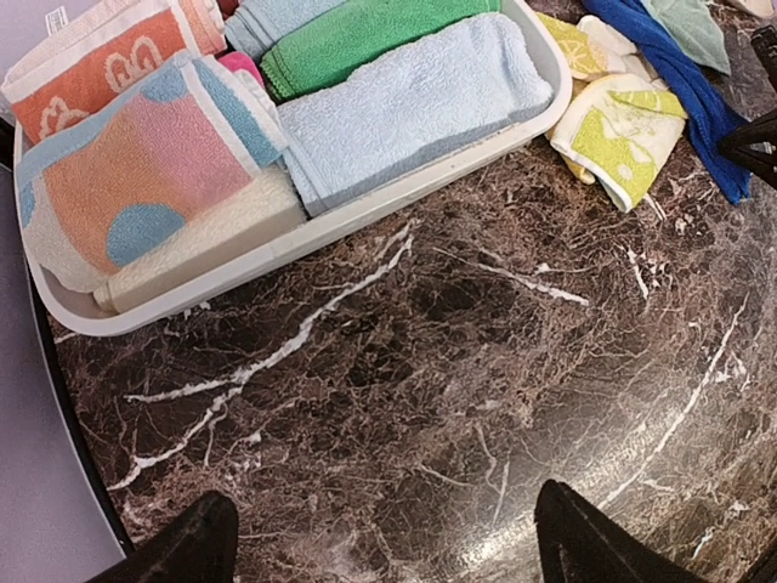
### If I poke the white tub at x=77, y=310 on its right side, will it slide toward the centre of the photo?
no

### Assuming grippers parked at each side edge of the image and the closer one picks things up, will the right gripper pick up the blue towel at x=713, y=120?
yes

